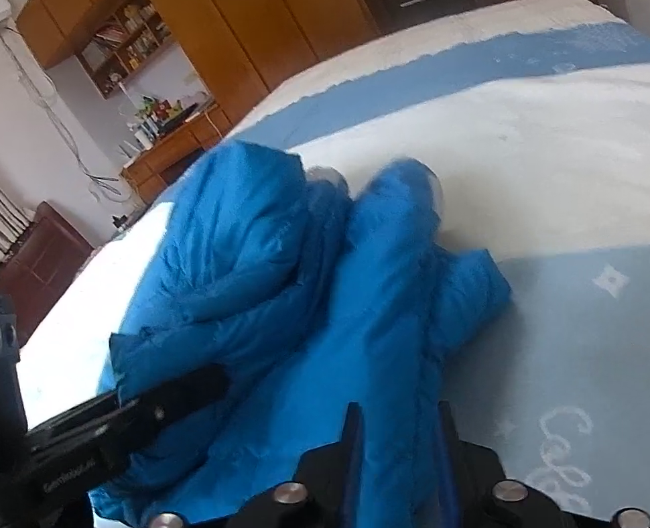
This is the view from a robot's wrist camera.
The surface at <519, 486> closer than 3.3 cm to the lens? No.
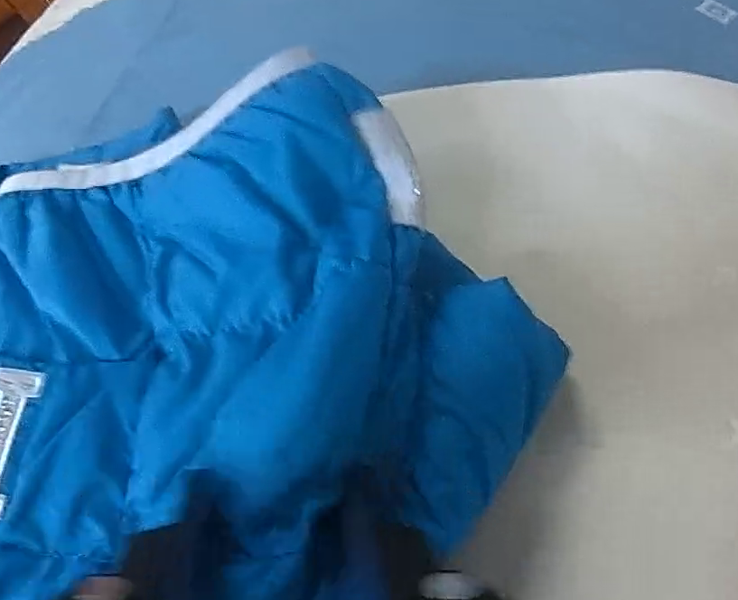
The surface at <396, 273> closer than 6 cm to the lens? No.
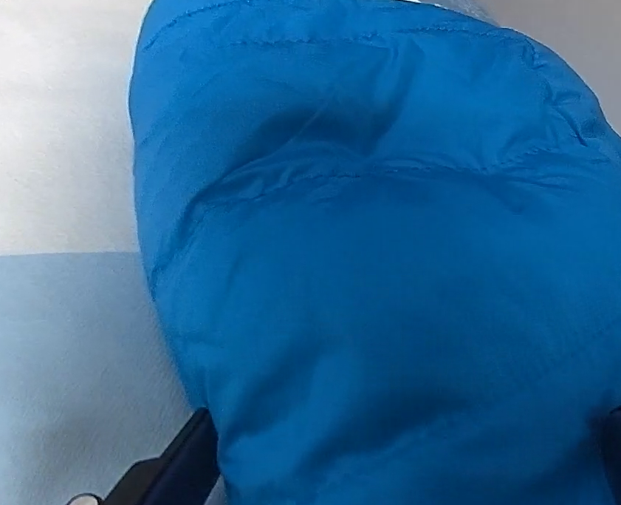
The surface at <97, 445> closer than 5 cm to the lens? No.
